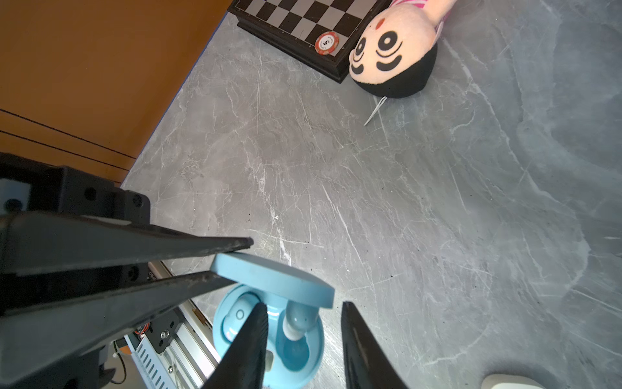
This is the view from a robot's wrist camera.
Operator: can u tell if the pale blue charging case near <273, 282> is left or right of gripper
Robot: Confirmed: left.
